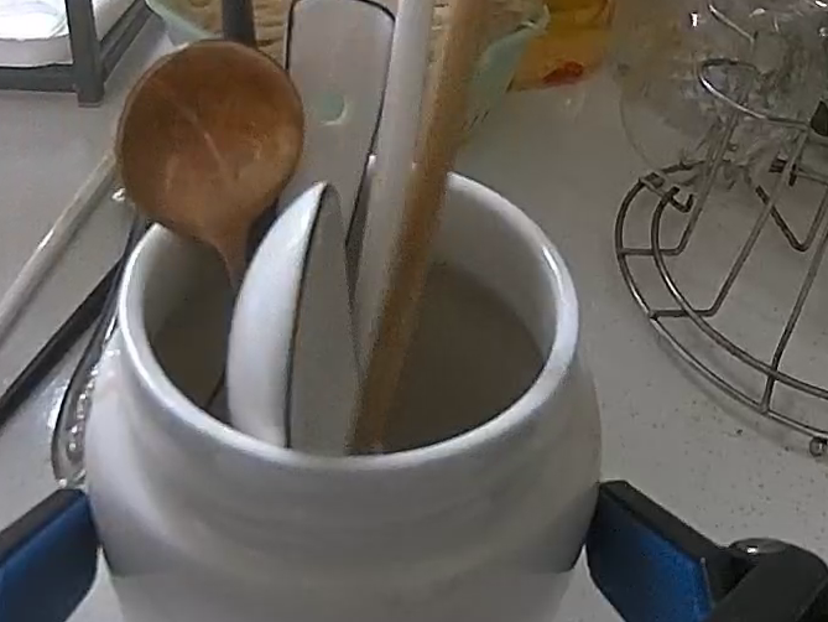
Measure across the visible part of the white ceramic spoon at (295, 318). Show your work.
Actual size: about 1.4 cm
Endpoints: (232, 318), (350, 318)
Apparent size = 350 - 232 = 118 px
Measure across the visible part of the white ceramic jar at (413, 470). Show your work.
Actual size: about 6.8 cm
Endpoints: (98, 527), (598, 437)
Apparent size = sqrt((598 - 98)^2 + (527 - 437)^2) = 508 px
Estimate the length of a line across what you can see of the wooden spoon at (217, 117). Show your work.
Actual size: about 2.7 cm
Endpoints: (164, 225), (252, 48)
Apparent size = sqrt((252 - 164)^2 + (225 - 48)^2) = 198 px
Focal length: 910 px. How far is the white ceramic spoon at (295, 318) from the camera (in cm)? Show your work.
Distance from the camera = focal length * actual size / apparent size = 910 * 1.4 / 118 = 10.8 cm
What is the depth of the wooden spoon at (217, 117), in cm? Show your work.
Distance from the camera = focal length * actual size / apparent size = 910 * 2.7 / 198 = 12.4 cm
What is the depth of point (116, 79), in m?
0.427
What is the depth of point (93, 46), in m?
0.396
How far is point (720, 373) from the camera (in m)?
0.292
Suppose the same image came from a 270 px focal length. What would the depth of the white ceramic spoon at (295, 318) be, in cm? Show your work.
Distance from the camera = focal length * actual size / apparent size = 270 * 1.4 / 118 = 3.2 cm
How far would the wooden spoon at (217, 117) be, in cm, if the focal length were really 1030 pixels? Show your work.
Distance from the camera = focal length * actual size / apparent size = 1030 * 2.7 / 198 = 14.0 cm
